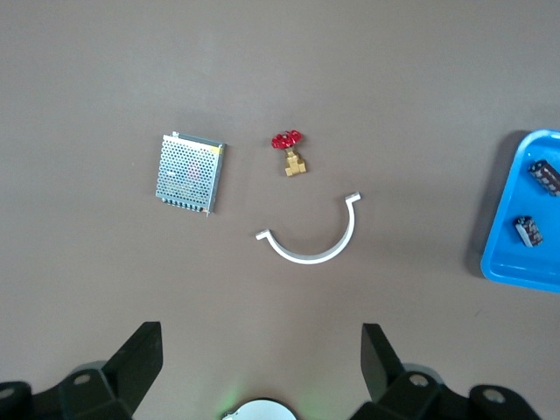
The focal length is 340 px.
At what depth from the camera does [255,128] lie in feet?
1.95

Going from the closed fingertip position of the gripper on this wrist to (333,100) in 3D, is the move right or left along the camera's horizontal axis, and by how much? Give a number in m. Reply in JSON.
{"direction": "right", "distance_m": 0.097}

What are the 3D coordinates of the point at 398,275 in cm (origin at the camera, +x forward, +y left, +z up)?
(63.3, -21.7, -11.5)

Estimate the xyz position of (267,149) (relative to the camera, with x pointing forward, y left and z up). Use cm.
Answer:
(60.1, 2.7, 11.4)

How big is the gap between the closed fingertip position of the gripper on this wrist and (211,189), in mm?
454

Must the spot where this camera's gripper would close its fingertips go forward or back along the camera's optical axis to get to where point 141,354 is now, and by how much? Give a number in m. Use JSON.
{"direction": "back", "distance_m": 0.035}

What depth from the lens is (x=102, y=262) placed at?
682 mm

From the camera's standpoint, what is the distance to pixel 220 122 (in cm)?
59.8

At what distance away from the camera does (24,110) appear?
0.62 m

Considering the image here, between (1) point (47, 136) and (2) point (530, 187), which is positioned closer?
(2) point (530, 187)

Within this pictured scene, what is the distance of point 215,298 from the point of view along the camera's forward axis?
0.68 m

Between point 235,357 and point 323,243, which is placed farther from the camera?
point 235,357

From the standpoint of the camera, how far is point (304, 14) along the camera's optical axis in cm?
54.6

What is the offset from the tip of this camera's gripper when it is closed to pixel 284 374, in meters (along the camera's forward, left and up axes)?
(0.541, -0.014, -0.274)

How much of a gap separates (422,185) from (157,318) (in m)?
0.58

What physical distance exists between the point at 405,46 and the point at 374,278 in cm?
40.5

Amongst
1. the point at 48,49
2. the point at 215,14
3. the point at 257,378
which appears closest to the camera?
the point at 215,14

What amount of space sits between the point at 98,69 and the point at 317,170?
42.6 cm

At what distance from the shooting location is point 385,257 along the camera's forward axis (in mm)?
628

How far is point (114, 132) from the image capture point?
61.8cm

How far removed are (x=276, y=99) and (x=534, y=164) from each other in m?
0.44

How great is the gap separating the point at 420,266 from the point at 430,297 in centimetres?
6.8

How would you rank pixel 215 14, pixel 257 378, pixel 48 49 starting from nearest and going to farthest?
pixel 215 14, pixel 48 49, pixel 257 378

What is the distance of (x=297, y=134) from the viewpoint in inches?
22.15

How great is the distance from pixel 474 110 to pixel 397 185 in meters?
0.17

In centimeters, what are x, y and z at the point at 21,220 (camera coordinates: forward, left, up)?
(67.5, 52.5, -1.3)

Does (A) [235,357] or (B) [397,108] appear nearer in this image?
(B) [397,108]
